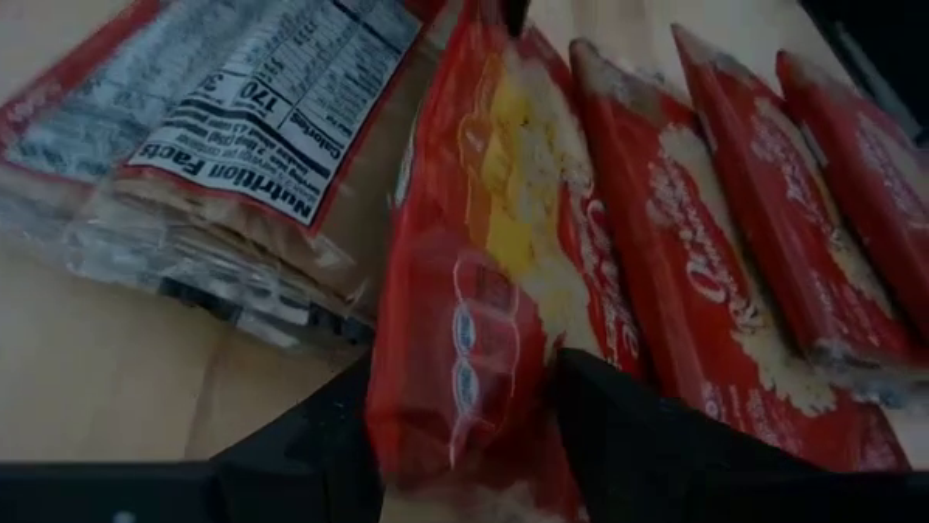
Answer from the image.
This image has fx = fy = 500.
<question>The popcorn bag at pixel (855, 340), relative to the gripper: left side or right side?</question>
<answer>right</answer>
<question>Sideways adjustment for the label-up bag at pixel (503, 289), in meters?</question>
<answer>right: 0.004 metres</answer>
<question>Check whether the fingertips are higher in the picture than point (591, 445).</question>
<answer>yes</answer>
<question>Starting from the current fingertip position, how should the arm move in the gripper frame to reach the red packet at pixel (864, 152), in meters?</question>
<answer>right: 0.181 metres; up: 0.035 metres; forward: 0.133 metres</answer>
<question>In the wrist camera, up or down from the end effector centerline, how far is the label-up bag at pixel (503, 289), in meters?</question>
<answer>up: 0.019 metres</answer>
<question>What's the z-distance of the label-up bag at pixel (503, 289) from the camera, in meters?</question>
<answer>around 0.103 metres</answer>
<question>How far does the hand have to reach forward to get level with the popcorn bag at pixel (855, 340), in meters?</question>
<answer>around 0.046 metres</answer>
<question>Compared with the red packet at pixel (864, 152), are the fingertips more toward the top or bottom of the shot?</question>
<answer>bottom</answer>
